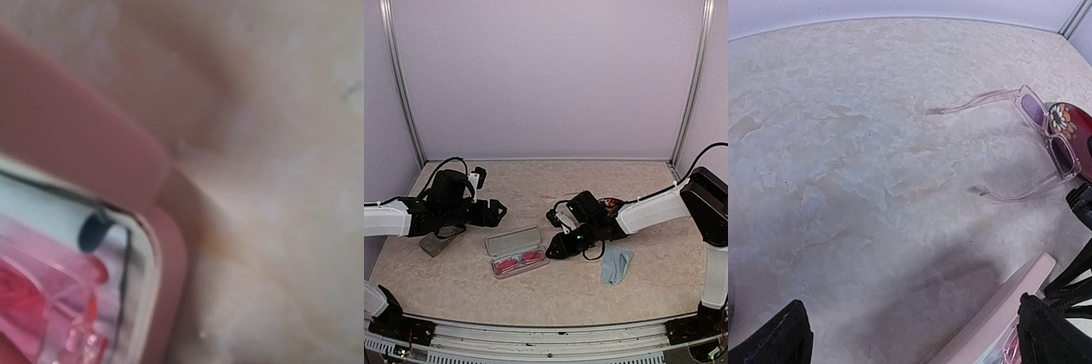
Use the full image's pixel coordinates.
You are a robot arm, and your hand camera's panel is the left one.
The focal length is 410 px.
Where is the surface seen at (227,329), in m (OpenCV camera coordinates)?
(0.011, 0.036, 0.096)

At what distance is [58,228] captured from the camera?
9.2 centimetres

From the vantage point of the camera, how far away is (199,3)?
0.349 ft

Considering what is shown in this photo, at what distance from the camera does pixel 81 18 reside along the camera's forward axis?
4.99 inches

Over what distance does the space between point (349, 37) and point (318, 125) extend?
0.02 meters

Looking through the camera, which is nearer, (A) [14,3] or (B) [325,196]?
(B) [325,196]

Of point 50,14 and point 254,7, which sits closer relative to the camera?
point 254,7

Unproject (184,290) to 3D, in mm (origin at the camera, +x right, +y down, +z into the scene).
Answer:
(1, 27, 102)

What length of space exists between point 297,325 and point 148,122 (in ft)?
0.21

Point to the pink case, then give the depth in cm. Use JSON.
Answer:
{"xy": [169, 255], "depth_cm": 9.5}

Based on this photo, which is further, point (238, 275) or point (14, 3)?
point (14, 3)

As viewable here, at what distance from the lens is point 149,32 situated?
0.11m

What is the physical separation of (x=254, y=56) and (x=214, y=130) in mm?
20

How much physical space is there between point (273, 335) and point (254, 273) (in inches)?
0.59

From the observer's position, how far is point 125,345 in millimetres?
108

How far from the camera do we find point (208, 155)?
0.335 ft

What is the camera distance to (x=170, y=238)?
0.318 ft

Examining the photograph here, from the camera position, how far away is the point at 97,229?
3.75 inches
